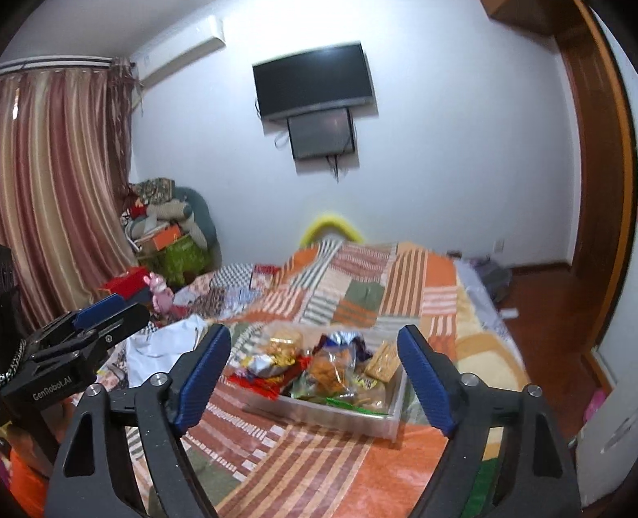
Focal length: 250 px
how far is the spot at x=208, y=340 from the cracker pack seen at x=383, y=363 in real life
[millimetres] 280
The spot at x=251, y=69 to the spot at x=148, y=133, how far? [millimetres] 1090
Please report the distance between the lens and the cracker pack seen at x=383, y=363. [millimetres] 317
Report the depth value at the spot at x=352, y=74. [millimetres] 1228
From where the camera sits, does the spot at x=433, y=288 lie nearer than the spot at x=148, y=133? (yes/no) yes
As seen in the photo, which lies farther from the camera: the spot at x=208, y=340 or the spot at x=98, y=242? spot at x=98, y=242
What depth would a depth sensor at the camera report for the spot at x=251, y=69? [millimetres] 1346
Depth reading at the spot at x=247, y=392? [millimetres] 327
